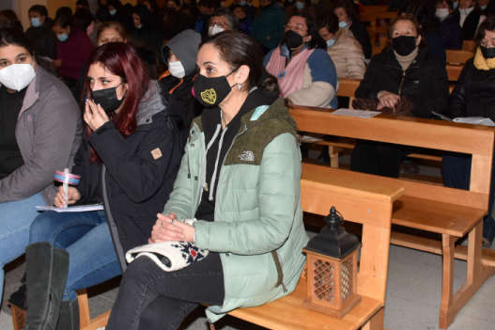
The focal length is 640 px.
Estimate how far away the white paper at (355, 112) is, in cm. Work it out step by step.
Endpoints: (333, 110), (378, 114)
True size: about 26.7 cm
Size in the image = sqrt((378 - 333)^2 + (114 - 110)^2) = 45 px
Depth = focal length * true size / size in the image = 640 * 26.7 / 45 = 379.7 cm
